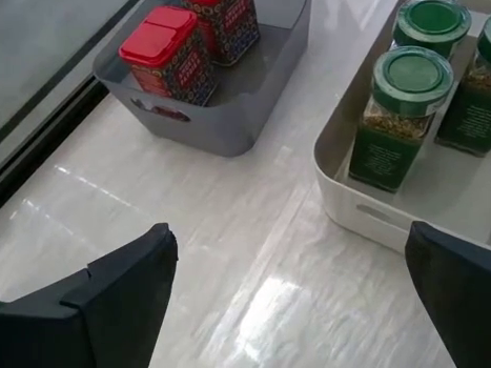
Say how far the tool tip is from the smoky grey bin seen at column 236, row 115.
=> 17.2 centimetres.
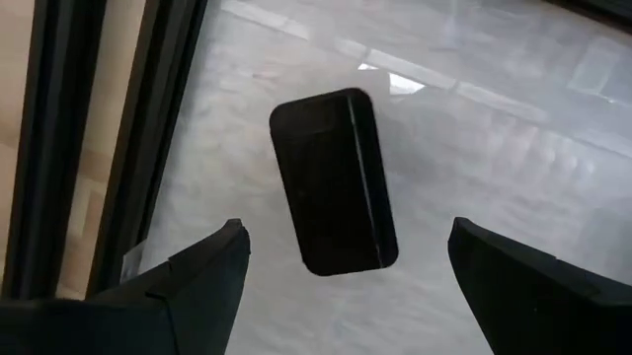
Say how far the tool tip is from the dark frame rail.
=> 17.4 centimetres.
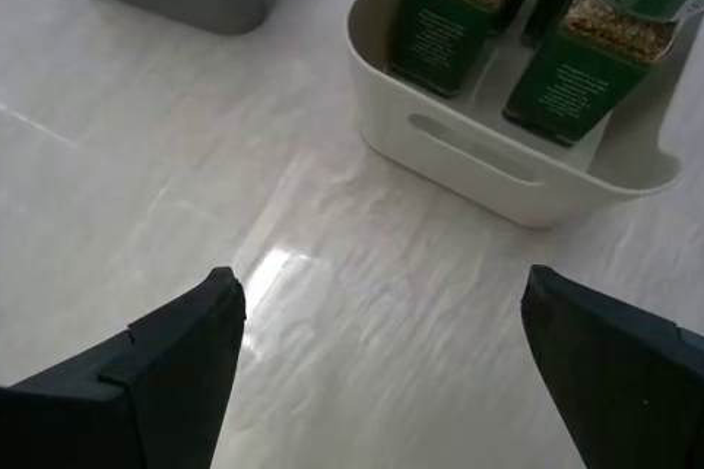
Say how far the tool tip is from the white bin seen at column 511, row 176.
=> 11.2 centimetres.
